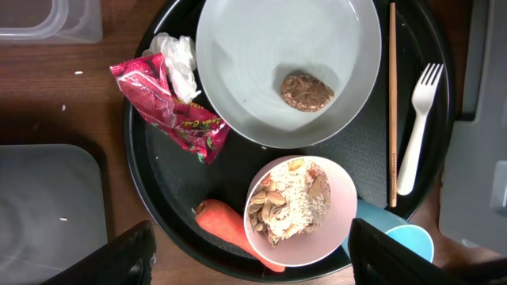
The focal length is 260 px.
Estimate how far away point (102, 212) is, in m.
0.26
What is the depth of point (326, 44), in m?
0.27
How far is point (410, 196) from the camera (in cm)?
32.6
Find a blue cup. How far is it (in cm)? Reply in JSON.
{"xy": [405, 233], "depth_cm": 27.0}
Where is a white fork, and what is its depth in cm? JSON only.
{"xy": [425, 90], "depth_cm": 29.8}
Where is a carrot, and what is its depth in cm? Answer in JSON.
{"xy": [219, 220], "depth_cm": 25.5}
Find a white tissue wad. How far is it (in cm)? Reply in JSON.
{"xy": [177, 48], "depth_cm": 21.9}
